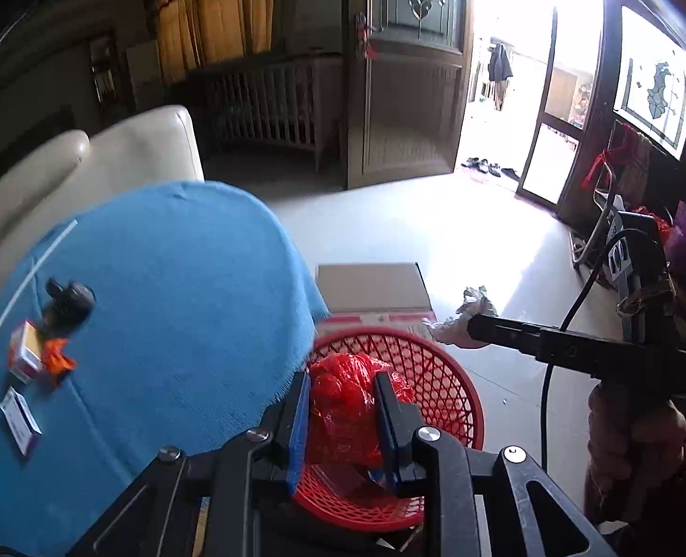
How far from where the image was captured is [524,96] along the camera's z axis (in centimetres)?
256.0

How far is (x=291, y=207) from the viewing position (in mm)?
1624

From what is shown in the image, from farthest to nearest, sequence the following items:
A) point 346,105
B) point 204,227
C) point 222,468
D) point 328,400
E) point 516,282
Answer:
1. point 346,105
2. point 516,282
3. point 204,227
4. point 328,400
5. point 222,468

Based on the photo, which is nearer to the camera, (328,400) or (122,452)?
(328,400)

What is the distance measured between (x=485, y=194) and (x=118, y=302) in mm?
2147

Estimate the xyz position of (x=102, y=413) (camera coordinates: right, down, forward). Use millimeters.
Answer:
(-261, 137, 203)

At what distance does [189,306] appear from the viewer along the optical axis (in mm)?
312

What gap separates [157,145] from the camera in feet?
2.24

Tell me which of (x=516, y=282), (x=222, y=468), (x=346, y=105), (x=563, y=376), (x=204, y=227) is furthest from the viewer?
(x=346, y=105)

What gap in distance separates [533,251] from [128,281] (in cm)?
177.7

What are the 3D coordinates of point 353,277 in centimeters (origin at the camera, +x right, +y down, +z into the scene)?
(2.2, -0.2, 59.0)

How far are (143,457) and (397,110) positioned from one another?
184.4 centimetres

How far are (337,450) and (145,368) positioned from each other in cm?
25.9

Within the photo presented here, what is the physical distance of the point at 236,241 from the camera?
40.3 centimetres

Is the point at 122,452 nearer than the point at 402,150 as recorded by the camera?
Yes

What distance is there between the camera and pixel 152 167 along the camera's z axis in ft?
2.29

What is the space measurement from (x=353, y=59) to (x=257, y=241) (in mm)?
1359

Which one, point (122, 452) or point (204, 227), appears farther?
point (204, 227)

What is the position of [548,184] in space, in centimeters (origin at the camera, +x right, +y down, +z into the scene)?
(162.7, -79.6, 179.0)

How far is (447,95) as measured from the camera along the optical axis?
5.058 ft

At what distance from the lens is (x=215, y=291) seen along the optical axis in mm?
331

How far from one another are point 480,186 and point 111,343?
89.53 inches

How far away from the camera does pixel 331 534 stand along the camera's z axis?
7.65 inches
